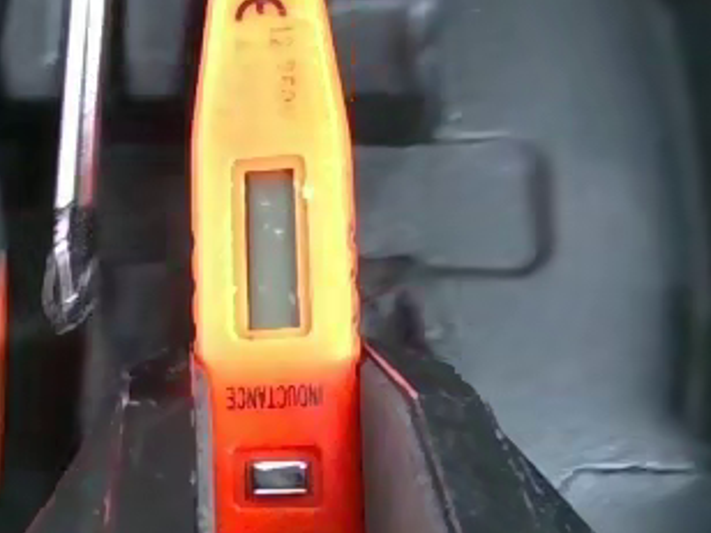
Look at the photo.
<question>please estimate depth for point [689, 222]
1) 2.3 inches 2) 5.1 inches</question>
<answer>2</answer>
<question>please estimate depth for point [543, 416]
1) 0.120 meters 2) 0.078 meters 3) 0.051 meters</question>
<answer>1</answer>
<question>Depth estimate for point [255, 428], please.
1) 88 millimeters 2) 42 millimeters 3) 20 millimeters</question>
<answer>1</answer>
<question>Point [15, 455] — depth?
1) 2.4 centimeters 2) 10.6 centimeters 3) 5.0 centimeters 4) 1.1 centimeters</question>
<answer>2</answer>
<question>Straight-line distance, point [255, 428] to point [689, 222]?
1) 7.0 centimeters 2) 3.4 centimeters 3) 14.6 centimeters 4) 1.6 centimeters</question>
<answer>1</answer>
